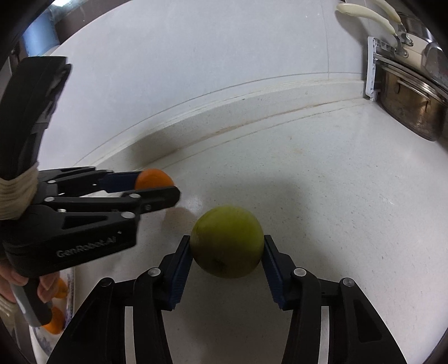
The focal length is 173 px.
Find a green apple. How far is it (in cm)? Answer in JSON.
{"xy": [227, 241], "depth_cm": 9.2}
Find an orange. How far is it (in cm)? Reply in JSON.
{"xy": [153, 179], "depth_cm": 15.0}
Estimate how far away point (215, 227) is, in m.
0.096
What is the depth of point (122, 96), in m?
0.174
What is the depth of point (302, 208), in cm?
14.5
